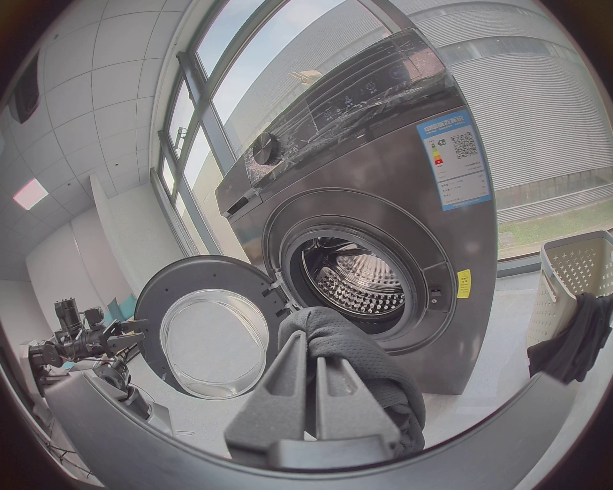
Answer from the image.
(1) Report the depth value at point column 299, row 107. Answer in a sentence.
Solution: From the viewpoint of this photo, point column 299, row 107 is 21.4 centimeters away.
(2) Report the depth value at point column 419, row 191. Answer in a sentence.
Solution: From the viewpoint of this photo, point column 419, row 191 is 18.2 centimeters away.
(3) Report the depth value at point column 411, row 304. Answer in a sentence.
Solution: From the viewpoint of this photo, point column 411, row 304 is 26.6 centimeters away.
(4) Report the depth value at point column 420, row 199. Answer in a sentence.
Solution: From the viewpoint of this photo, point column 420, row 199 is 18.6 centimeters away.
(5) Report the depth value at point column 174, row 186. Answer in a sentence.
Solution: From the viewpoint of this photo, point column 174, row 186 is 242.4 centimeters away.
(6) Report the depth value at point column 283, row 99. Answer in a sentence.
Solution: From the viewpoint of this photo, point column 283, row 99 is 83.3 centimeters away.
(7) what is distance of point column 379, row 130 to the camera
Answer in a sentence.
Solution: Along the camera's viewing axis, point column 379, row 130 is 17.2 centimeters out.
